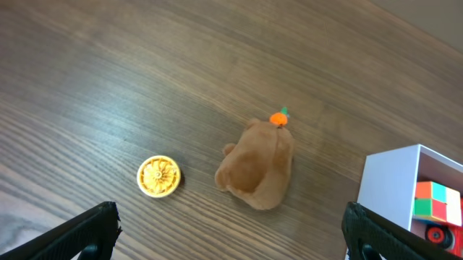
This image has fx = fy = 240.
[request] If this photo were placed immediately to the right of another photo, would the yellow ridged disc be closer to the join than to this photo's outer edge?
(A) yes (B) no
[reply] A
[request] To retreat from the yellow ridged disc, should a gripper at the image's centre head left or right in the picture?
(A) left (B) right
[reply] B
